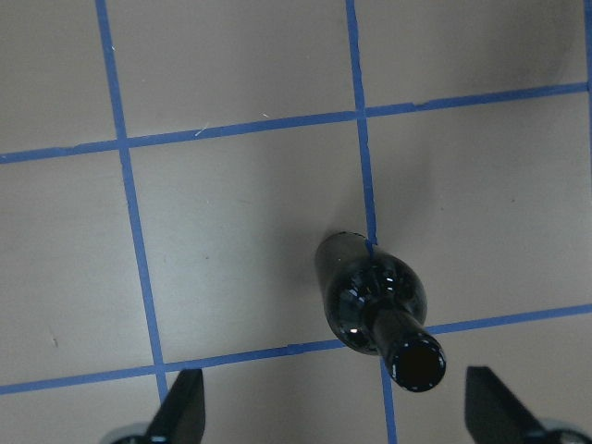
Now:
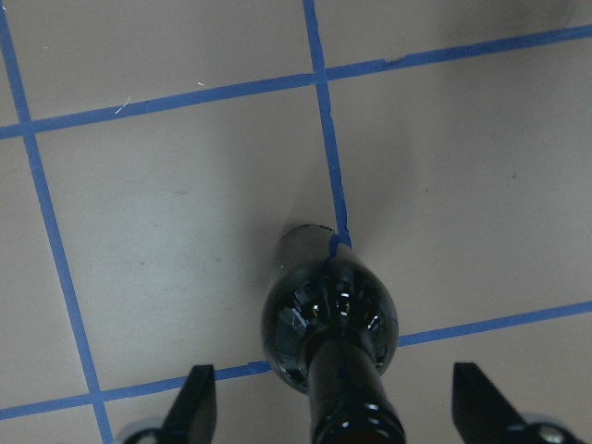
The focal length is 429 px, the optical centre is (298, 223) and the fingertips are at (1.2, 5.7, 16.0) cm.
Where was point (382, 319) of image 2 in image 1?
[416, 299]
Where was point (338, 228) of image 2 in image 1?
[368, 236]
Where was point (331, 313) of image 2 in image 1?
[381, 291]
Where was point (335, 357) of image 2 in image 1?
[390, 317]
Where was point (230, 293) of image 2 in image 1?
[277, 285]
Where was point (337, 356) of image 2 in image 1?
[391, 316]
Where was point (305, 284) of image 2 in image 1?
[359, 272]
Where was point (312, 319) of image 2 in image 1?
[367, 295]
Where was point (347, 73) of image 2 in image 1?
[382, 112]
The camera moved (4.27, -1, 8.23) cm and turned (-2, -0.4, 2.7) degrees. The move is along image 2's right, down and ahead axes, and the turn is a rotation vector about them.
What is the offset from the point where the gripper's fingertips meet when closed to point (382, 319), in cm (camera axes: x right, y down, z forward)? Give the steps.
Same point in image 1: (416, 299)
Lens distortion: small
With the camera's turn undone = (416, 299) rotated by (2, 0.4, -2.7) degrees = (422, 278)
Disparity in y = 278 − 319 = -41 px
Pixels from centre = 278 − 223 = 55 px
Depth = (focal length × move down − pixels from centre × move ahead) ÷ disparity = (429 × (-1) − 55 × 8.23) ÷ (-41) = (-429 − 452.65) ÷ (-41) = -881.65 ÷ (-41) = 21.5 cm
Right of the camera = (x − centre x) × depth ÷ focal length = (382 − 298) × 21.5 ÷ 429 = 4.2 cm
Down from the camera = (y − centre y) × depth ÷ focal length = (319 − 223) × 21.5 ÷ 429 = 4.8 cm
Offset = (right, down, depth) − fingertips = (4.2, 4.8, 21.5) − (1.2, 5.7, 16.0) = (3.0, -0.9, 5.5) cm
Between the fingers? no
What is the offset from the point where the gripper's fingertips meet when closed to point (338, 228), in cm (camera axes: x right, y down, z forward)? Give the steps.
Same point in image 1: (368, 236)
Lens distortion: small
With the camera's turn undone = (368, 236) rotated by (2, 0.4, -2.7) degrees = (371, 218)
Disparity in x = 371 − 338 = 33 px
Pixels from centre = 371 − 298 = 73 px
Depth = (focal length × move right − pixels from centre × move ahead) ÷ disparity = (429 × 4.27 − 73 × 8.23) ÷ 33 = (1831.83 − 600.79) ÷ 33 = 1231.04 ÷ 33 = 37.3 cm
Right of the camera = (x − centre x) × depth ÷ focal length = (338 − 298) × 37.3 ÷ 429 = 3.5 cm
Down from the camera = (y − centre y) × depth ÷ focal length = (228 − 223) × 37.3 ÷ 429 = 0.4 cm
Offset = (right, down, depth) − fingertips = (3.5, 0.4, 37.3) − (1.2, 5.7, 16.0) = (2.3, -5.3, 21.3) cm
Between the fingers? no
